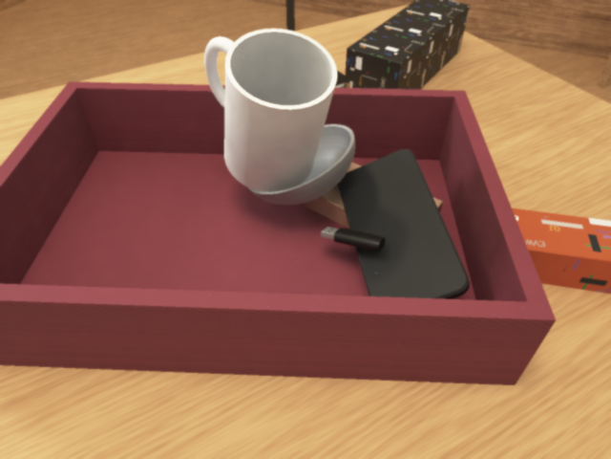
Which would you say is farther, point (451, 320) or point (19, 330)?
point (19, 330)

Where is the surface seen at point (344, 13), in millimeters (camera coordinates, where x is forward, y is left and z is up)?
(3232, -259, 1443)

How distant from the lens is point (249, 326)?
11.30 inches

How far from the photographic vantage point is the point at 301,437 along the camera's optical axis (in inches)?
11.72

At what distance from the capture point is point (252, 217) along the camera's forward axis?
435mm

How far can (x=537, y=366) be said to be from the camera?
1.092 feet

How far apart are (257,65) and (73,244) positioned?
0.709 feet

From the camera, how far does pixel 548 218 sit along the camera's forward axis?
0.387 metres

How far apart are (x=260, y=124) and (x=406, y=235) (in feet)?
0.454

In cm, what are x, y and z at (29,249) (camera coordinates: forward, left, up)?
(39.0, 22.3, -1.6)

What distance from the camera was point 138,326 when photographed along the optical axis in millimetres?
292

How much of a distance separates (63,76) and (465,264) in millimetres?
2791

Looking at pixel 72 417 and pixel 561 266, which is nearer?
pixel 72 417

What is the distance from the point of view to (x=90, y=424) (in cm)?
30.3

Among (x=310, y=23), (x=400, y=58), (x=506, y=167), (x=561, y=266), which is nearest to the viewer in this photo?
(x=561, y=266)

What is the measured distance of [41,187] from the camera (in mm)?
404

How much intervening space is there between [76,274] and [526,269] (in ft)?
1.089
